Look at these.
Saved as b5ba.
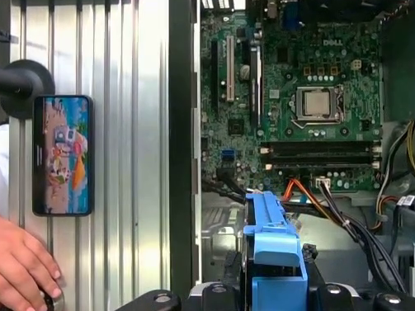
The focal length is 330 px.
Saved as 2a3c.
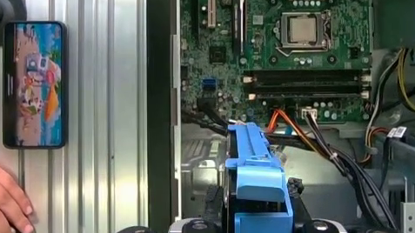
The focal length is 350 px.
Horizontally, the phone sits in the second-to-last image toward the left.
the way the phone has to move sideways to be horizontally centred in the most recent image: right.
